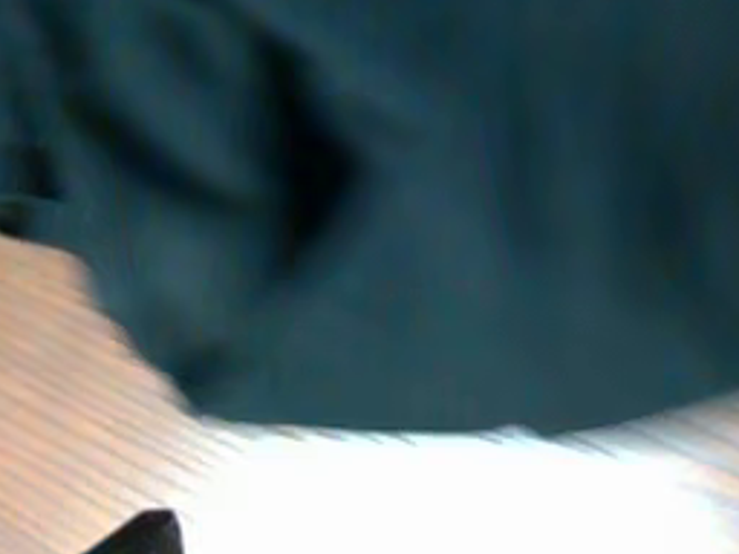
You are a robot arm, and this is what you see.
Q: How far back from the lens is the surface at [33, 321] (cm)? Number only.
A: 24.8
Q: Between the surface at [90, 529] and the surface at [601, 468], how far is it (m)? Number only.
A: 0.131
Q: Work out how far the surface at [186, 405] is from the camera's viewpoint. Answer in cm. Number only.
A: 22.9
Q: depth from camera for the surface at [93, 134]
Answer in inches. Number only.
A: 8.8
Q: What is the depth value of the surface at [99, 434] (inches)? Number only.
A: 9.5
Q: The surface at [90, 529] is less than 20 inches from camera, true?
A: yes
